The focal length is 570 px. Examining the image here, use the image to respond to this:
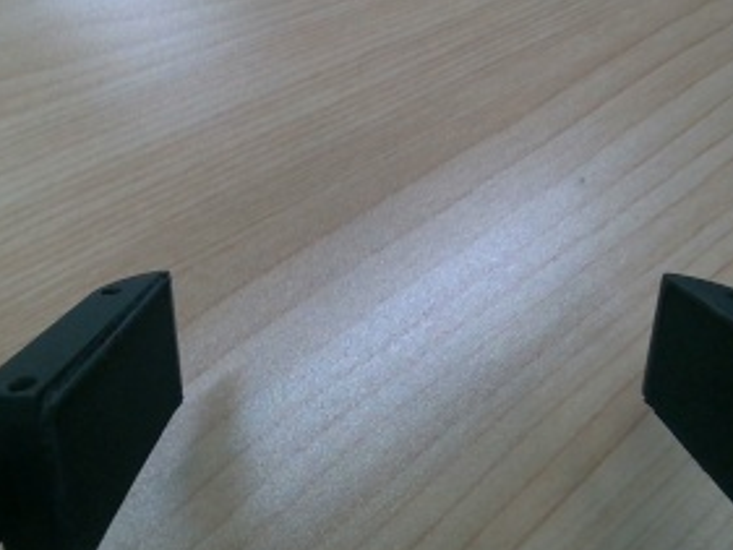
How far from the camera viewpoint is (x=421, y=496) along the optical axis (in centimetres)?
11.0

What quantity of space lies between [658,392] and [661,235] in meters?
0.058

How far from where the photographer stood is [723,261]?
0.134m

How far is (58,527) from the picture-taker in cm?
6.4

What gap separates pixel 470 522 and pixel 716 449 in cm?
4.6

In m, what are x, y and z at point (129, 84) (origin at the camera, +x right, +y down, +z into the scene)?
(-0.067, -0.054, 0.159)

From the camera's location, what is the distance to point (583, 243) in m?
0.136

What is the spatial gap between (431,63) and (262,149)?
57 millimetres

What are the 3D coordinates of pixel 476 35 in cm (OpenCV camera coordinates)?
(3.3, -7.3, 17.0)

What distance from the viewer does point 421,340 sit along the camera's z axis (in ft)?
0.408

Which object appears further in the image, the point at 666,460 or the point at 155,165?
the point at 155,165

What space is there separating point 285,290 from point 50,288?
0.176 ft

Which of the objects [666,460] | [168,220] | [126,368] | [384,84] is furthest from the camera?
[384,84]

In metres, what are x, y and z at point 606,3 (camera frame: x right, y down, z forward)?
(0.076, -0.086, 0.178)

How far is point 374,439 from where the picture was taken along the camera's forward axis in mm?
115

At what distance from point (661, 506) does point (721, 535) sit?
0.011m

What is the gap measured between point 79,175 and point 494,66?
0.387ft

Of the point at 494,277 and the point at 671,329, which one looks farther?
the point at 494,277

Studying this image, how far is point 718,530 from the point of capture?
0.352ft

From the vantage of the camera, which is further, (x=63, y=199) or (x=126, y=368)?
(x=63, y=199)

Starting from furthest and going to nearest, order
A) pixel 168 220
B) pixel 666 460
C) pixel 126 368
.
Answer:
pixel 168 220, pixel 666 460, pixel 126 368

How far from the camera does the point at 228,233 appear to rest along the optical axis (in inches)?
5.36

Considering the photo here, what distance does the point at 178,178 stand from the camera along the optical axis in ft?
0.471
